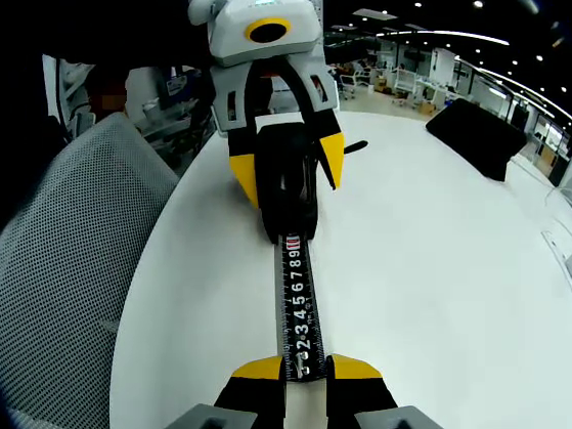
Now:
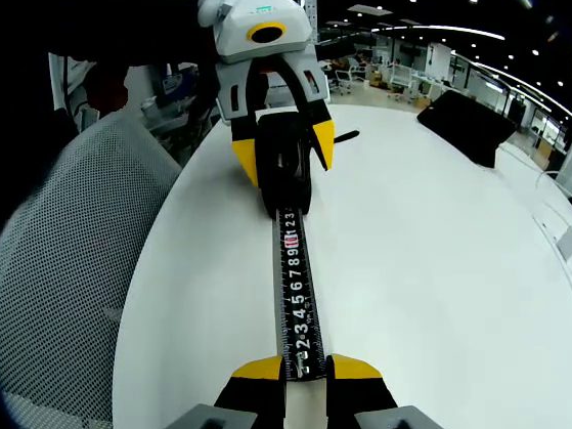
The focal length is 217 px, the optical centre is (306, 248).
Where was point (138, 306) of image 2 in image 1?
[133, 329]
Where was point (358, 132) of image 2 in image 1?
[366, 142]
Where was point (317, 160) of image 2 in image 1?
[324, 177]
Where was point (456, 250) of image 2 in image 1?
[468, 275]
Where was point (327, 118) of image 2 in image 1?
[336, 130]
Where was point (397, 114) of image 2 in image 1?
[405, 122]
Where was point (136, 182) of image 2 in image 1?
[132, 191]
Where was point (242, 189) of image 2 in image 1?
[241, 207]
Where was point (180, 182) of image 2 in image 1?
[177, 194]
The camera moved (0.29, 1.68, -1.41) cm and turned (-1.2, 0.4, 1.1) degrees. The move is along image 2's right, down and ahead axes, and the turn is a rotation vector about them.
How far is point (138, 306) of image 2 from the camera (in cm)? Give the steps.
Match in image 1: (133, 329)
Lens distortion: too large to triangulate
Depth ≈ 14.7 cm
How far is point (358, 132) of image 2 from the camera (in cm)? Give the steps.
Match in image 1: (366, 142)
Lens distortion: too large to triangulate
Depth ≈ 32.3 cm
